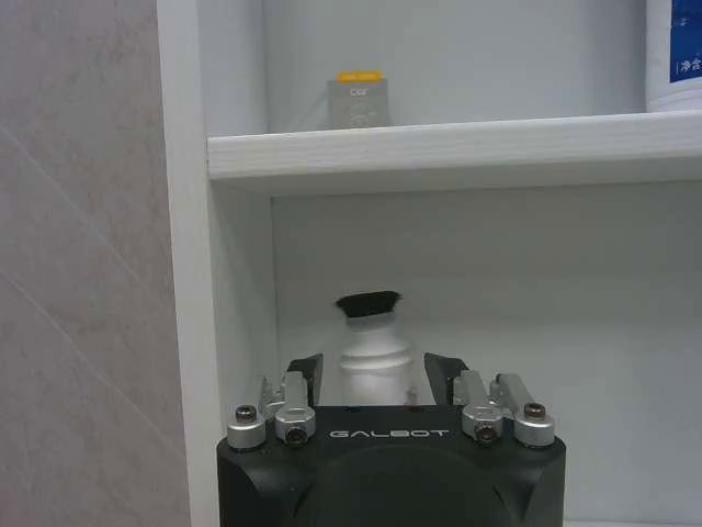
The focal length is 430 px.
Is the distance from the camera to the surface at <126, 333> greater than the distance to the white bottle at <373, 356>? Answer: yes
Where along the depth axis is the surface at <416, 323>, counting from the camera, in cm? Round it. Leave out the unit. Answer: 26
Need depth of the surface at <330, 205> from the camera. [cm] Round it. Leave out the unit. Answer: 26
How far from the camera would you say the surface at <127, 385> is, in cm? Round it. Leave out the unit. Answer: 30
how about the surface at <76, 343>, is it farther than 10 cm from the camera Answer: yes
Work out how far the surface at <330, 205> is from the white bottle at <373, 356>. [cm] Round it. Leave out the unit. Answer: 10
